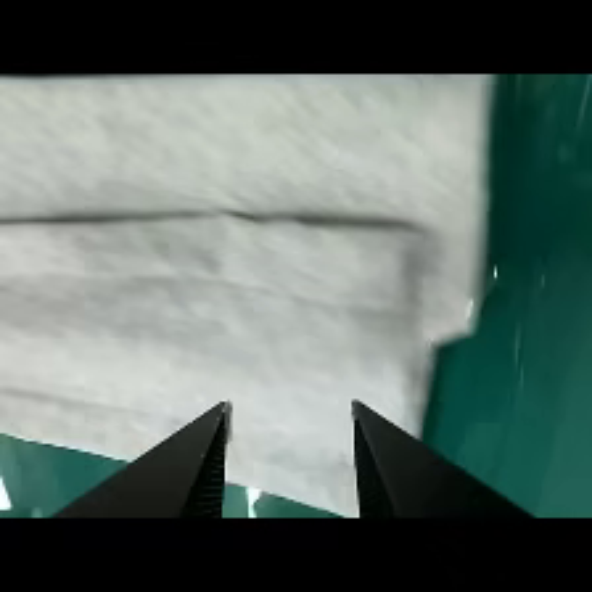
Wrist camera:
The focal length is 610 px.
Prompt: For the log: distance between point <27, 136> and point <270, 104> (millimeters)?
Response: About 95 millimeters apart.

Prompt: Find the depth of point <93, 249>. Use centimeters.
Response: Roughly 24.0 centimeters.

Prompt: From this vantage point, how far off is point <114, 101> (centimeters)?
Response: 20.6 centimeters.

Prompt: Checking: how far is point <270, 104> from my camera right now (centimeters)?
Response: That's 18.9 centimeters.

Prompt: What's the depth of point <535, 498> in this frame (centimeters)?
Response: 23.1 centimeters.

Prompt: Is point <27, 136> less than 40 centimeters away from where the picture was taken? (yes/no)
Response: Yes.

